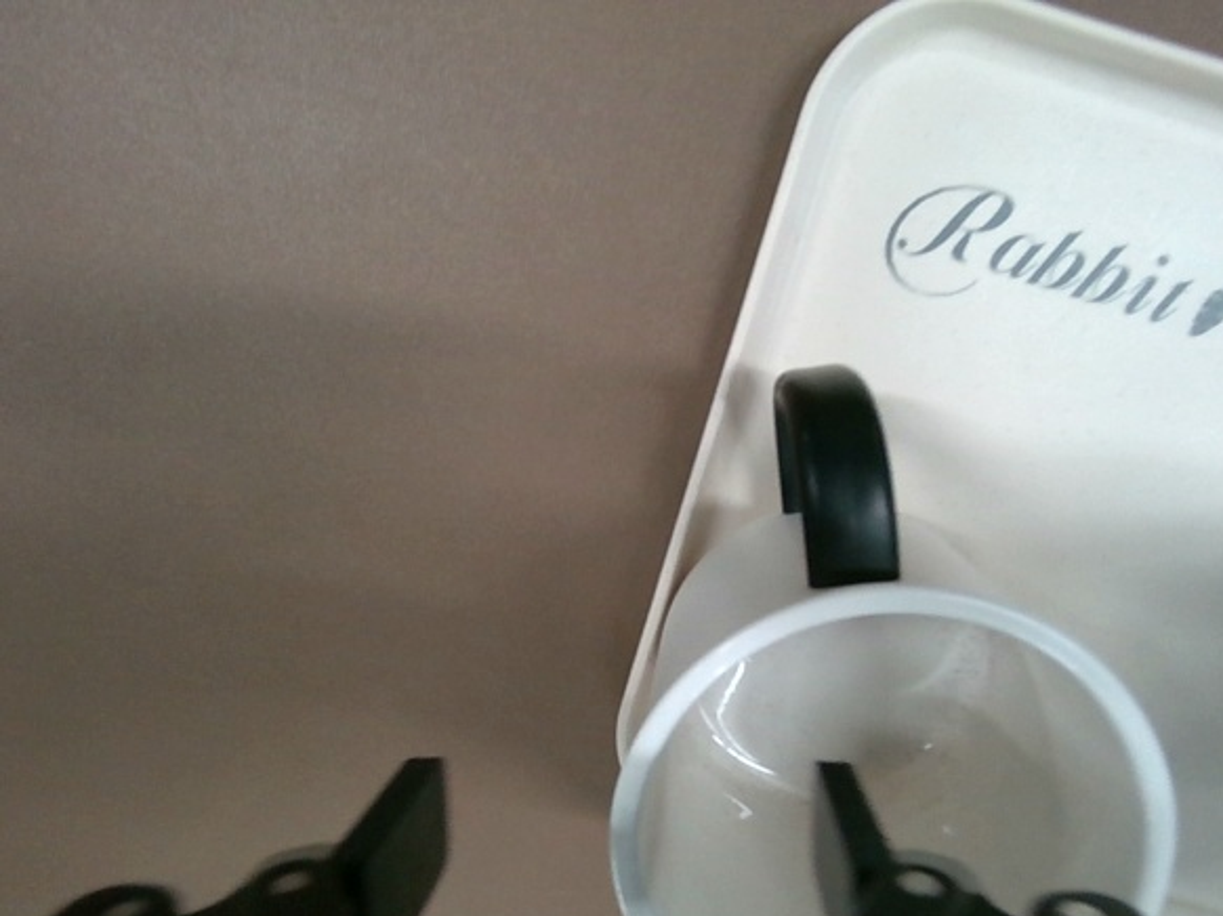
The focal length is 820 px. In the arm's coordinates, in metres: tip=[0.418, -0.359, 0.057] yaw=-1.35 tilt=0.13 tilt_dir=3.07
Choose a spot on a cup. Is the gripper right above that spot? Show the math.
Cup: at (1011, 765)
Where the gripper would land: (628, 820)
Gap right in the picture ≈ 0.089 m
Gap up in the picture ≈ -0.006 m (as if seen from straight overhead; perspective puts the point's pixel above the landing spot)
Picture right, in the arm's axes = (cos(yaw), sin(yaw)) = (cos(-1.35), sin(-1.35)) = (0.219, -0.976)
Picture up, in the arm's axes = (-sin(yaw), cos(yaw)) = (0.976, 0.219)
Move = gap right × picture right + gap up × picture up = 0.089 × (0.219, -0.976) + (-0.006) × (0.976, 0.219) = (0.014, -0.088) m
New position = tip + move = (0.418, -0.359) + (0.014, -0.088) = (0.432, -0.447) m
Length of the move = √(0.014² + (-0.088)²) = 0.089 m
Lined up (within 0.02 m)? 0.089 ≥ 0.02, so no
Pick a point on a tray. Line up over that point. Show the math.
Tray: at (1058, 225)
Where the gripper would land: (628, 820)
Gap right in the picture ≈ 0.101 m
Gap up in the picture ≈ 0.120 m
Picture right, in the arm's axes = (cos(yaw), sin(yaw)) = (cos(-1.35), sin(-1.35)) = (0.219, -0.976)
Picture up, in the arm's axes = (-sin(yaw), cos(yaw)) = (0.976, 0.219)
Move = gap right × picture right + gap up × picture up = 0.101 × (0.219, -0.976) + 0.120 × (0.976, 0.219) = (0.139, -0.072) m
New position = tip + move = (0.418, -0.359) + (0.139, -0.072) = (0.557, -0.431) m
Length of the move = √(0.139² + (-0.072)²) = 0.157 m
Already lined up (within 0.02 m)? 0.157 ≥ 0.02, so no
